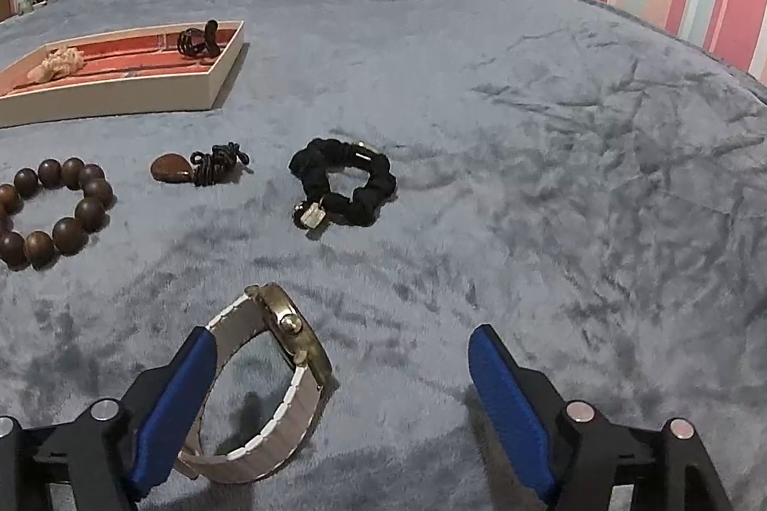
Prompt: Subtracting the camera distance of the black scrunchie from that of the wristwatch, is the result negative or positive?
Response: negative

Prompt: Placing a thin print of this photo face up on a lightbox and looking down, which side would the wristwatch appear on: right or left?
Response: left

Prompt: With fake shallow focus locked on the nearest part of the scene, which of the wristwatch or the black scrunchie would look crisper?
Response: the wristwatch

